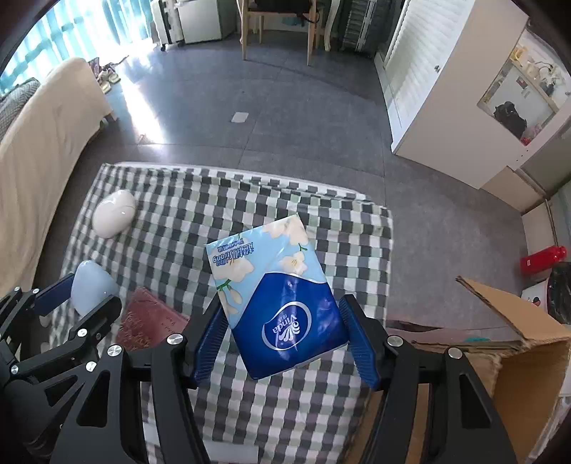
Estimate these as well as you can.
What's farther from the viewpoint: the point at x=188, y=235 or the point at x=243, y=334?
the point at x=188, y=235
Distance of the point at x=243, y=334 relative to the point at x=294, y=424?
12.2 centimetres
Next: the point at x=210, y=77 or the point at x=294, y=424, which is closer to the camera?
the point at x=294, y=424
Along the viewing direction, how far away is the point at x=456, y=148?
69.7 centimetres
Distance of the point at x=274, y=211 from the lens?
18.9 centimetres
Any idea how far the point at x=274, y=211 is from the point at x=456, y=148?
100.1 centimetres
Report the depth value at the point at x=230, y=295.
9.6 centimetres
